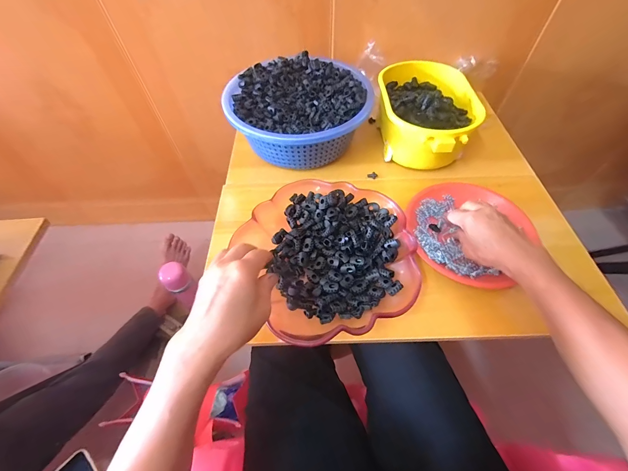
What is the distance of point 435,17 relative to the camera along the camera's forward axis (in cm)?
74.7

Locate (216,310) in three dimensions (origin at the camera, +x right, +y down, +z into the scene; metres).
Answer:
(-0.082, 0.064, 0.239)

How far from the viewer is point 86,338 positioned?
101.8 centimetres

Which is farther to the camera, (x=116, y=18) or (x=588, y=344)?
(x=116, y=18)

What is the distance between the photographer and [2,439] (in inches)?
19.26

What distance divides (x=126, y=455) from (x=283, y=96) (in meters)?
0.545

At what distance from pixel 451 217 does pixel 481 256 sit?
0.074 meters

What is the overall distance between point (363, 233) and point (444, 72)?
0.398 metres

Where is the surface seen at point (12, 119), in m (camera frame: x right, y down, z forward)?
(-0.779, -0.298, 0.728)

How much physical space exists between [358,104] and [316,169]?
14.5cm

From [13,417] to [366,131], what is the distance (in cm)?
87.6

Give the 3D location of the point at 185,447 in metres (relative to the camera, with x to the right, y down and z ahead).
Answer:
(-0.105, 0.173, 0.231)

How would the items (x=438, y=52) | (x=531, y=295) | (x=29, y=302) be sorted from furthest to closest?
(x=29, y=302) > (x=438, y=52) > (x=531, y=295)

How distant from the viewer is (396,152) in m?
0.520

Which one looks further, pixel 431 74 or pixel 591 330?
pixel 431 74

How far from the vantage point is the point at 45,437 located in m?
0.548

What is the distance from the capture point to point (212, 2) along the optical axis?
549 millimetres

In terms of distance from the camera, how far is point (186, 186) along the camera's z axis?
3.125ft

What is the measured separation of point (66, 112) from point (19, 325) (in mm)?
671

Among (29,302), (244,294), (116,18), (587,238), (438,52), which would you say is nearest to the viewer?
(244,294)

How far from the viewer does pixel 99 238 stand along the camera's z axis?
1.051 meters

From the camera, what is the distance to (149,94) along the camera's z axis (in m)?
0.680

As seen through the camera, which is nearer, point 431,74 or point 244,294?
point 244,294
